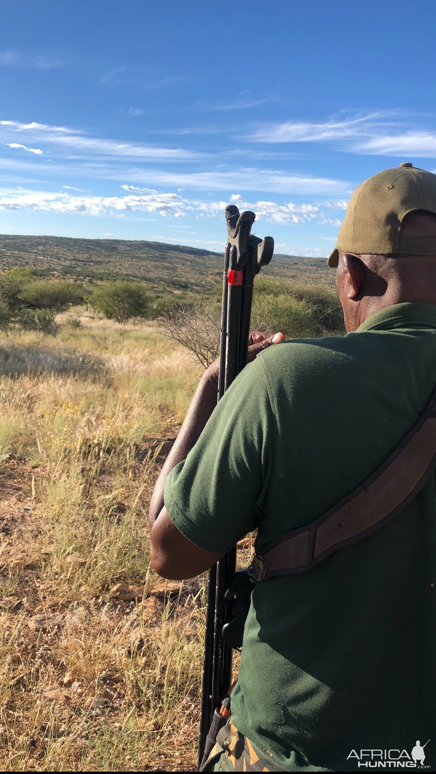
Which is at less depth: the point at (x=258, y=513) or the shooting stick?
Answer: the point at (x=258, y=513)
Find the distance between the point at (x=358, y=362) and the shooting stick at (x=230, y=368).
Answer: 11.0 inches
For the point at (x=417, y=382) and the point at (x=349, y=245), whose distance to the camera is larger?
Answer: the point at (x=349, y=245)
